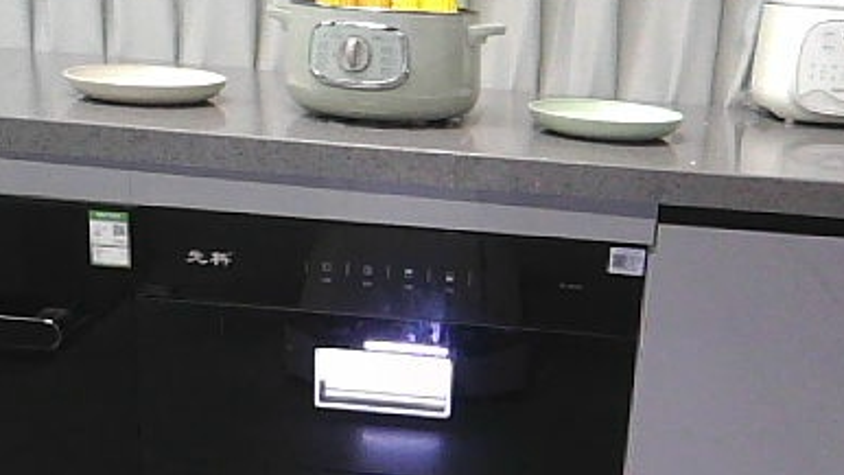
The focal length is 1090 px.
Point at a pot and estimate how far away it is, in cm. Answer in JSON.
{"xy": [390, 66], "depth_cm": 127.5}
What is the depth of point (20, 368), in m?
1.31
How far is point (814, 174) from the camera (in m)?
1.22
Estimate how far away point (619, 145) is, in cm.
130.6
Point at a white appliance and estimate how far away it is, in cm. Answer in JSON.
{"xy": [834, 29], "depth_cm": 153.9}
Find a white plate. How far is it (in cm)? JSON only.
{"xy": [659, 123], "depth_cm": 132.2}
